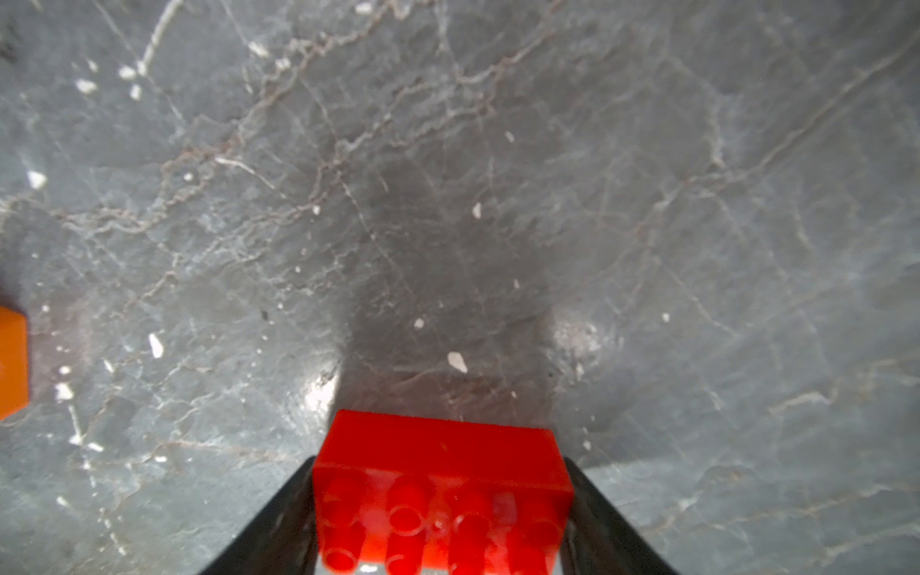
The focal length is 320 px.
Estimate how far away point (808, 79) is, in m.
0.065
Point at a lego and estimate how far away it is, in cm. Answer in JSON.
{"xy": [448, 496], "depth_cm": 7.9}
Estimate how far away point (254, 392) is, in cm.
9.5
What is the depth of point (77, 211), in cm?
8.0
